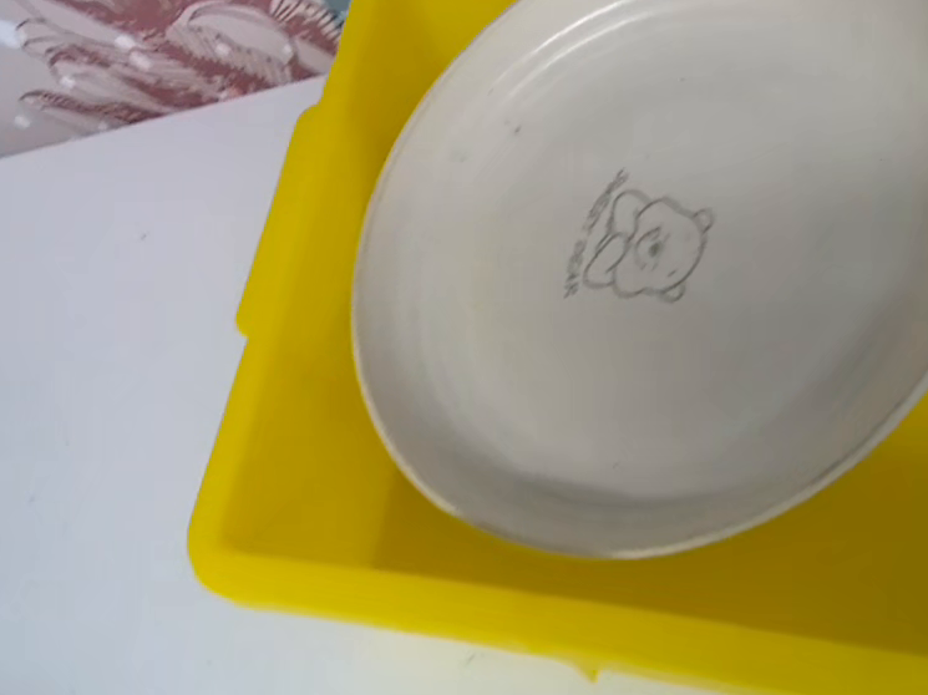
Exceeds 8cm in width: the small bear drawing at (674,232)? no
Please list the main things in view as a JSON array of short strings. ["plate", "bin", "table", "patterned material"]
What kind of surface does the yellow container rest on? A plain white, flat surface
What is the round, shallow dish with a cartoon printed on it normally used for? It is normally used for holding or serving food.
